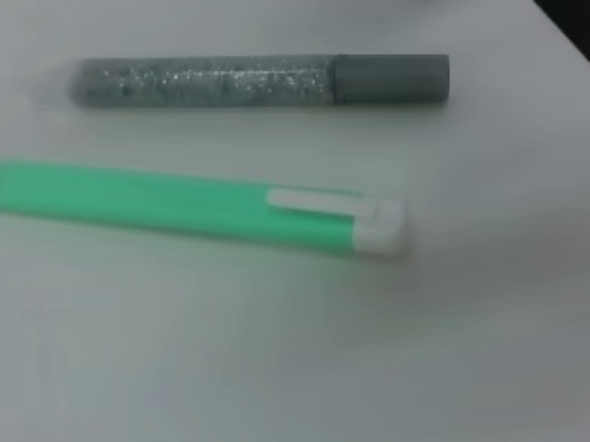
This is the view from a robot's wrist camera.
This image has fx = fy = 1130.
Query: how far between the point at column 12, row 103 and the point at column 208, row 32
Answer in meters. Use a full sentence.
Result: Taking depth into account, the point at column 12, row 103 and the point at column 208, row 32 are 0.066 meters apart.
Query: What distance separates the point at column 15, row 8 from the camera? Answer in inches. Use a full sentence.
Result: From the viewpoint of this photo, the point at column 15, row 8 is 15.4 inches away.
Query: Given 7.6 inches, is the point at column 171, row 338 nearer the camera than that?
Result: No.
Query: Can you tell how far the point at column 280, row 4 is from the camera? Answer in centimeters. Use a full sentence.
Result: The z-distance from the camera to the point at column 280, row 4 is 37.2 centimeters.
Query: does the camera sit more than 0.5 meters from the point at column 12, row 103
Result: No.
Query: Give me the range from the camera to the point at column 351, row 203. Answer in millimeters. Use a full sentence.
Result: The distance from the camera to the point at column 351, row 203 is 296 millimeters.
